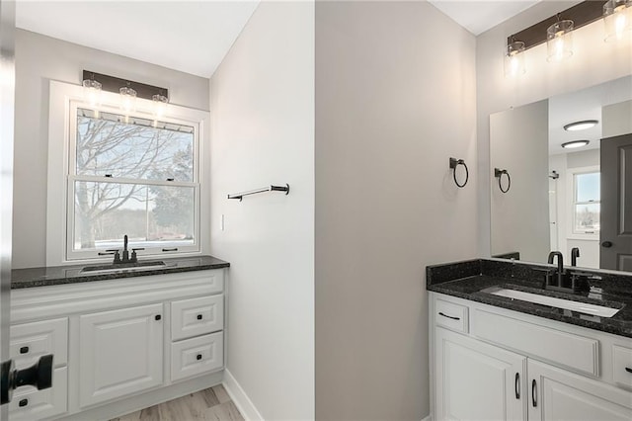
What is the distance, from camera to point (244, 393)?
202 cm

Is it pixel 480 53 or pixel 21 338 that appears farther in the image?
pixel 480 53

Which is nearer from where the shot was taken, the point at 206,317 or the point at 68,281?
the point at 68,281

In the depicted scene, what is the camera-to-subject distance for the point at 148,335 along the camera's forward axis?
2.07 meters

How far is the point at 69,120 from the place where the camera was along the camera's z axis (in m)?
2.26

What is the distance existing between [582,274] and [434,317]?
0.83 m

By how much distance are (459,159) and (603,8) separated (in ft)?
3.27

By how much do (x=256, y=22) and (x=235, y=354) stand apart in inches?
88.7

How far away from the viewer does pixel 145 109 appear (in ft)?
8.33

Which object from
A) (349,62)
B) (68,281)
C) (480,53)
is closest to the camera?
(349,62)

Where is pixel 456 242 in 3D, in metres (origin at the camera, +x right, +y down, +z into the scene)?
(0.93, 0.21, 2.00)

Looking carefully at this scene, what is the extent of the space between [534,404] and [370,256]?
0.96 m

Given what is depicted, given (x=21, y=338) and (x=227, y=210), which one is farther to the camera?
(x=227, y=210)

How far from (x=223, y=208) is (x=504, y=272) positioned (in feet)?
6.89

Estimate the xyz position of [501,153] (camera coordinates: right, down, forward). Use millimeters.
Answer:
(1266, -388, 2068)

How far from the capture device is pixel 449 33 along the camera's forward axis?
2.00m

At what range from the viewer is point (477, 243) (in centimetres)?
214

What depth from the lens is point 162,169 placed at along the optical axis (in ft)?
8.75

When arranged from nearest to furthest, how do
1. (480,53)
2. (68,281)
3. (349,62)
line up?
(349,62)
(68,281)
(480,53)

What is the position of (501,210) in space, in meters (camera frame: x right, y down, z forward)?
(1.26, 0.00, 2.06)

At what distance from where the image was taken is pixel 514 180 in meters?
2.03

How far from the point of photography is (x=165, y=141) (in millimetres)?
2699

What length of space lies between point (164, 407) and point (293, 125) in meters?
2.12
